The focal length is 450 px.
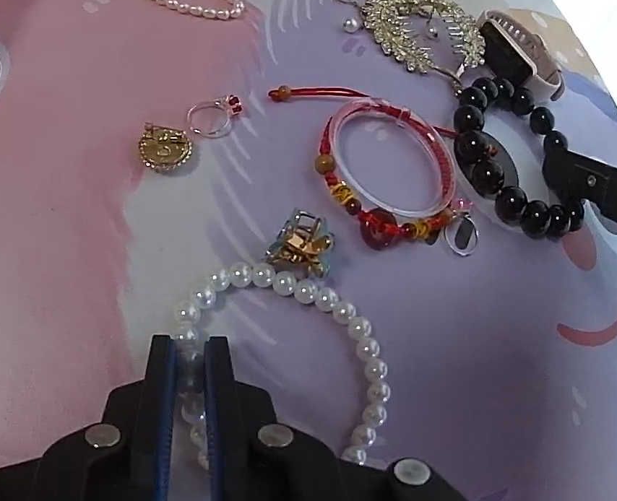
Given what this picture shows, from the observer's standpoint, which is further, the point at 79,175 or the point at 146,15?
the point at 146,15

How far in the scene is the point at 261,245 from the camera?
0.497 feet

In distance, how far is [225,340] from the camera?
12.0 centimetres

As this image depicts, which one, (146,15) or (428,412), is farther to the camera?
(146,15)

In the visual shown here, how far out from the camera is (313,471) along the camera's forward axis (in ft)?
0.223

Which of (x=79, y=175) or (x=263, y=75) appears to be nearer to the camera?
(x=79, y=175)

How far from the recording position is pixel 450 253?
0.175 m

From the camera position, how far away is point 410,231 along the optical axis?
0.548 feet

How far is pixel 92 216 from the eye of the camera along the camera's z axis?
137 millimetres

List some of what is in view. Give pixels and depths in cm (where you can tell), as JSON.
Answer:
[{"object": "white pearl bracelet", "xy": [337, 312]}, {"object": "gold pendant", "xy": [165, 148], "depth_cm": 15.0}, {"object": "clear ring", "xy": [212, 118]}, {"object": "clear bangle", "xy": [384, 168]}, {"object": "flower clip", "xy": [301, 244], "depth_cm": 14.6}]

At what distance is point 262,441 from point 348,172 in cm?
12.0

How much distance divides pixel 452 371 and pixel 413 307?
0.029 meters

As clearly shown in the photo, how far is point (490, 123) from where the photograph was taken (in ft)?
0.716

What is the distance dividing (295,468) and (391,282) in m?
0.101

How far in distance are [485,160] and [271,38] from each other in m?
0.115

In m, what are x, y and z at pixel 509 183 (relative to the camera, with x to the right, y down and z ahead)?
(0.102, -0.031, 0.204)

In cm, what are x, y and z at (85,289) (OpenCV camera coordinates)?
(-7.0, 1.3, 12.7)

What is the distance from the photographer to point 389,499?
0.220 ft
